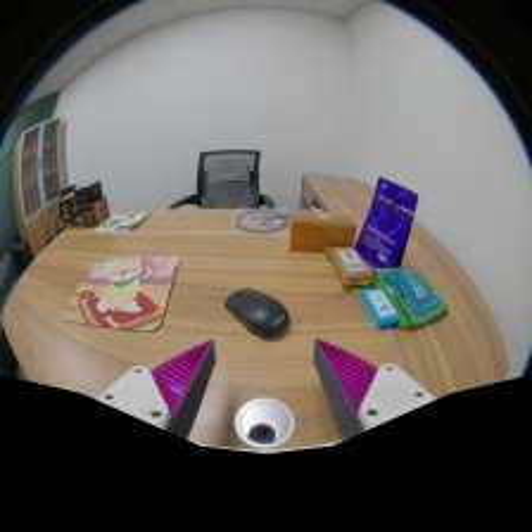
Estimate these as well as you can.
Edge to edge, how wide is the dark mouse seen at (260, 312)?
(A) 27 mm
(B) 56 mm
B

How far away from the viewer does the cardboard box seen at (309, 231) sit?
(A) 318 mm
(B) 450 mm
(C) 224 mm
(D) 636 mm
B

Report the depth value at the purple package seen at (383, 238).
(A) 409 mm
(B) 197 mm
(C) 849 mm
A

